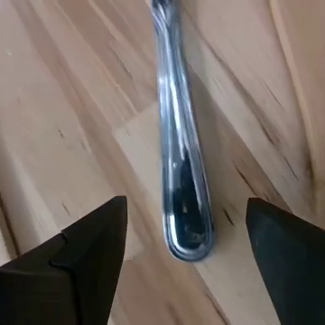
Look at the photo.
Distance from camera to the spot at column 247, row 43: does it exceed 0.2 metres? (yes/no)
No.
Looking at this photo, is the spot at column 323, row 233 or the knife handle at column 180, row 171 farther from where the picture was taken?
The knife handle at column 180, row 171.
